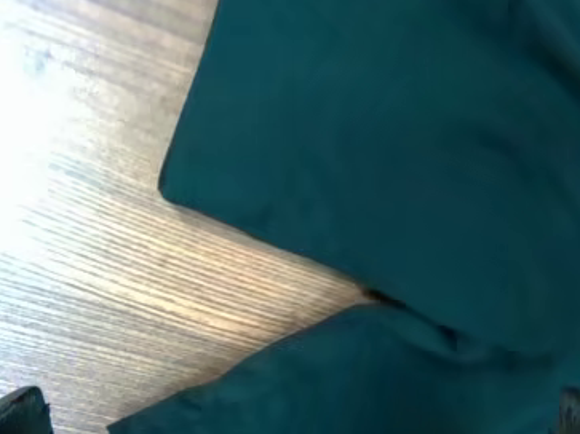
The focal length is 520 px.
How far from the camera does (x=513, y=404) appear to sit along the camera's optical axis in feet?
0.995

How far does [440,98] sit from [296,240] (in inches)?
5.06

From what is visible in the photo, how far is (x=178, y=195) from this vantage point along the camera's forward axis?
0.867 feet

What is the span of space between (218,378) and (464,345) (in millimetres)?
145

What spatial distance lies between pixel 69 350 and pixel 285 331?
0.349 feet

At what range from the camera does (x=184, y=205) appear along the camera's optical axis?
0.870 ft

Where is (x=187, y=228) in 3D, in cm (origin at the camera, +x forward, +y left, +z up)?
(26.6, 5.2, -0.6)

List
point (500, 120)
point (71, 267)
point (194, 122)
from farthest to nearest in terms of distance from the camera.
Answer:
point (500, 120)
point (194, 122)
point (71, 267)

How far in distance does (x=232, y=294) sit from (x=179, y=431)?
2.80 inches

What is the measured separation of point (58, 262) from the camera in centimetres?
24.7

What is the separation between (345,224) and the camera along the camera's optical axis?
29.2 cm

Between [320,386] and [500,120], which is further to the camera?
[500,120]

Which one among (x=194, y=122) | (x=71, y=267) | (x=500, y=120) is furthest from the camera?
(x=500, y=120)

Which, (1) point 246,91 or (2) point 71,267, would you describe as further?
(1) point 246,91

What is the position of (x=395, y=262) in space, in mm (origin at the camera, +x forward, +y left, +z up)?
(298, -61, -26)

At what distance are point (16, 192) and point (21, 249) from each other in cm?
2.7

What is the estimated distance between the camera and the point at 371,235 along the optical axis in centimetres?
29.6

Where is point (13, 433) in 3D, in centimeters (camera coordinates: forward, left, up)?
(8.4, 4.5, -3.5)

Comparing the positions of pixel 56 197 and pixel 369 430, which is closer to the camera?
pixel 56 197

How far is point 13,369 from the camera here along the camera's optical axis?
9.33 inches

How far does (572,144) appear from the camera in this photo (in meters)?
0.342

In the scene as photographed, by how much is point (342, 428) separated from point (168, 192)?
155 mm

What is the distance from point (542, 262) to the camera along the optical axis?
1.072 ft
